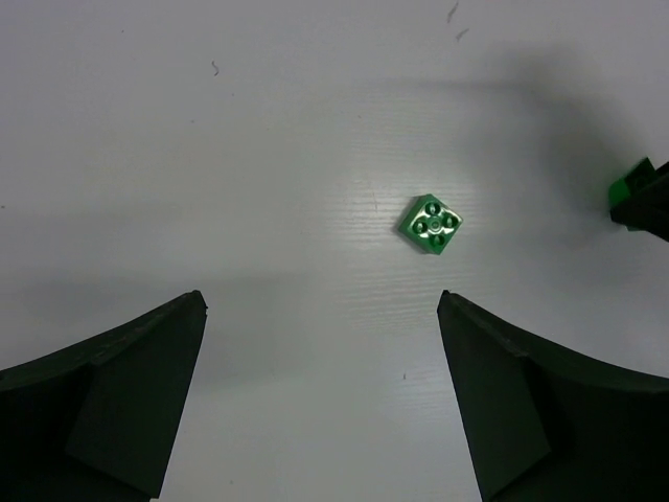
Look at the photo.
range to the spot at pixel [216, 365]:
286 mm
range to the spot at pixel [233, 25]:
277 mm
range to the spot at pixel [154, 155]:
273 mm
